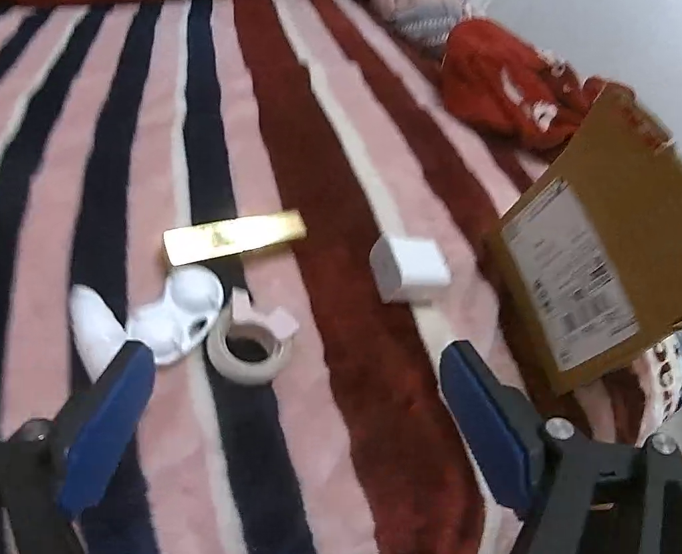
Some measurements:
**Determine whether the spot at 411,77 is located at a distance greater than 120 centimetres from the camera.**
No

**Determine whether the spot at 501,252 is located at a distance greater than 22 centimetres from the camera.**
Yes

**Determine whether the spot at 362,218 is located at a distance greater than 40 centimetres from the camera.**
No

**Determine whether the spot at 247,498 is located at a distance greater than 9.4 centimetres from the camera.**
Yes

**Determine whether the spot at 142,140 is located at a distance greater than 40 centimetres from the camera.**
No

